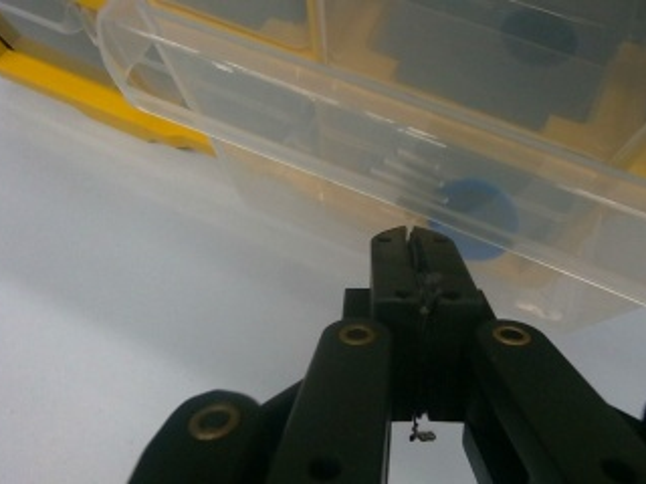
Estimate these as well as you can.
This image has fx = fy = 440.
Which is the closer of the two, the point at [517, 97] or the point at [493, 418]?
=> point at [493, 418]
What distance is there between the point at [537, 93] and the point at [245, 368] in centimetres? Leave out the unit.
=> 20.3
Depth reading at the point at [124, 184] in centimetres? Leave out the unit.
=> 30.2
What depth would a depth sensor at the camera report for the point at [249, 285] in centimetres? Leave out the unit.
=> 27.1
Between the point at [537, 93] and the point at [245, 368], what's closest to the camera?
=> point at [537, 93]
